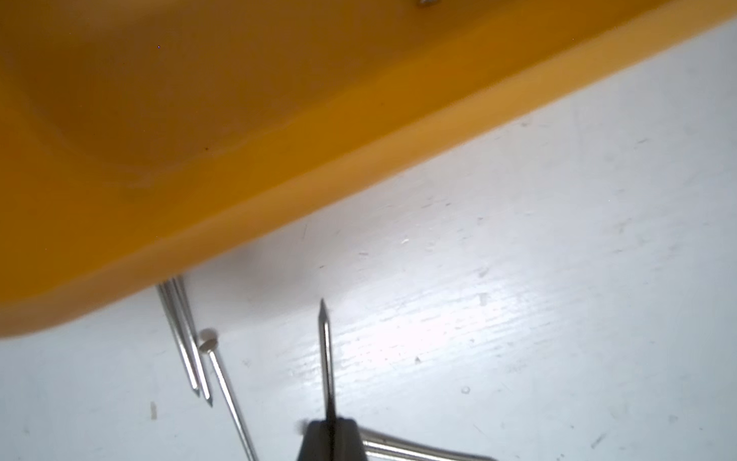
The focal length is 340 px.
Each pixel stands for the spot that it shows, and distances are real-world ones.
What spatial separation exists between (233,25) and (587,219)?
13.3cm

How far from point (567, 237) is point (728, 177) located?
0.058 metres

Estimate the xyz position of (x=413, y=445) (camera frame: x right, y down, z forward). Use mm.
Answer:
(18, 86, 144)

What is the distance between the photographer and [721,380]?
0.154 metres

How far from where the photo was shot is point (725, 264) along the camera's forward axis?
5.52 inches

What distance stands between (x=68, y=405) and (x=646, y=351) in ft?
0.760

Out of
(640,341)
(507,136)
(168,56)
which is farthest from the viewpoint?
(640,341)

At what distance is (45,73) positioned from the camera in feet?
0.309

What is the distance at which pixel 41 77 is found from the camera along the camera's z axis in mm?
94

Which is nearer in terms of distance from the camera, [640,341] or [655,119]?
[655,119]

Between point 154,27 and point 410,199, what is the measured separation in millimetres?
92

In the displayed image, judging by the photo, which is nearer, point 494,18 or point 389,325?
point 494,18

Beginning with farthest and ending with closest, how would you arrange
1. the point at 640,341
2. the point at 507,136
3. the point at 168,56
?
the point at 640,341, the point at 507,136, the point at 168,56

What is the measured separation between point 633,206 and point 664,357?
0.065 meters

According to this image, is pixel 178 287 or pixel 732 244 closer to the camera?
pixel 178 287

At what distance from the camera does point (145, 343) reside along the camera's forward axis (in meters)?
0.119

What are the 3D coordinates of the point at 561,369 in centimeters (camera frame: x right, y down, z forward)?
(7.7, 5.3, 14.3)

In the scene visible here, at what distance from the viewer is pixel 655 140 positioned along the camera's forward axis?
0.125m

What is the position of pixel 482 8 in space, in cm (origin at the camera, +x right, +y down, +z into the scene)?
(3.3, -6.1, 10.6)

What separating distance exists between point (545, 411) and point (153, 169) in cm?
17.4

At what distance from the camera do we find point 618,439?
15.5 centimetres

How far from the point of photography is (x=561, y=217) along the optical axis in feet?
0.419

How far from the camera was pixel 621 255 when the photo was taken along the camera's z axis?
0.134 m
